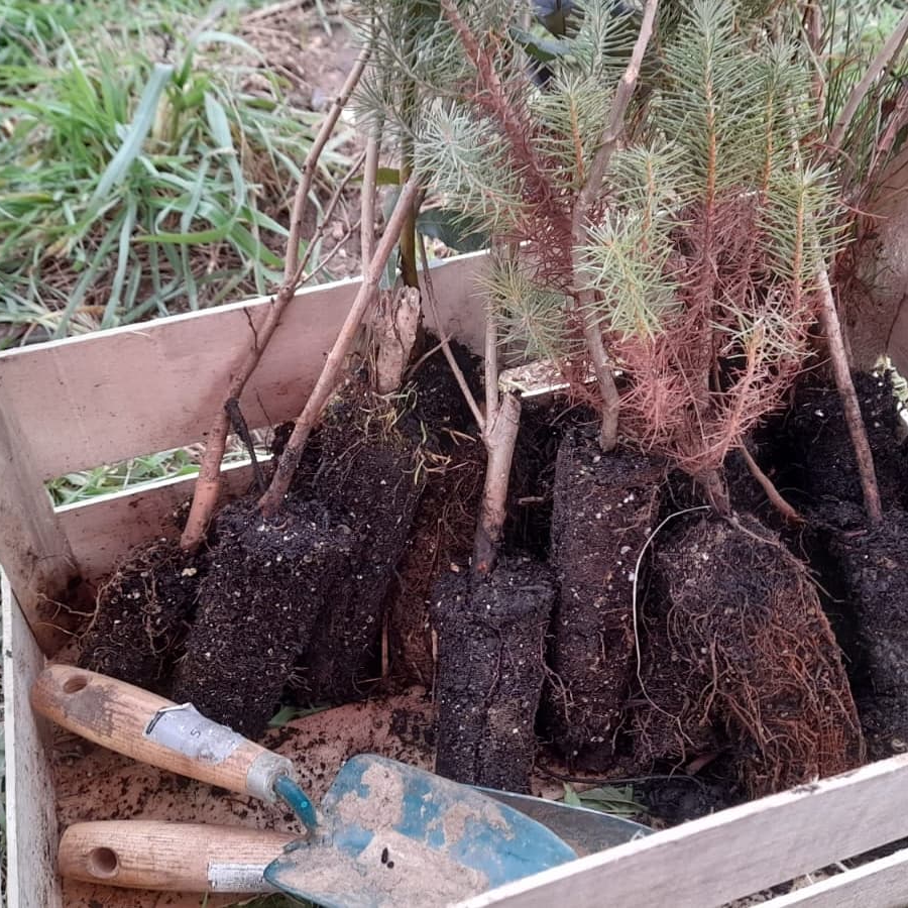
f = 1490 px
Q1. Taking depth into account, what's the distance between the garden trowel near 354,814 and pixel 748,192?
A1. Around 32.5cm

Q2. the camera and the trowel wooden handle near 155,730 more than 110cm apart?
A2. Nope

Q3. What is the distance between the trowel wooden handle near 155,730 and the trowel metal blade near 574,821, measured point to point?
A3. Around 19.3cm

